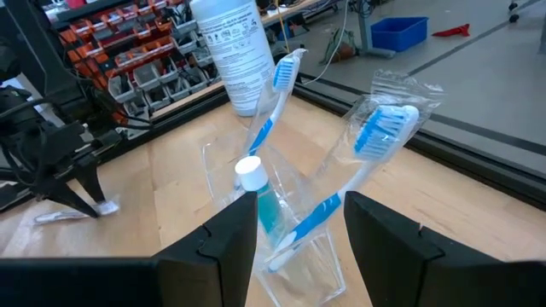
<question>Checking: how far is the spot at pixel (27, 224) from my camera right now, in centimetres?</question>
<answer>about 45 centimetres</answer>
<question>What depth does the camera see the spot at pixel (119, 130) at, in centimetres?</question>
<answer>about 59 centimetres</answer>
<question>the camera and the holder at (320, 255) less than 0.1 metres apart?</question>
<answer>nope</answer>
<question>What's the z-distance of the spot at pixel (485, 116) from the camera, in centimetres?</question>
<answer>about 158 centimetres</answer>
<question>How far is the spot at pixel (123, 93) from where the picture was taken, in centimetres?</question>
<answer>about 207 centimetres</answer>
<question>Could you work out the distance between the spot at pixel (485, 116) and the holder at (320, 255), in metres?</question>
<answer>about 1.82 metres</answer>
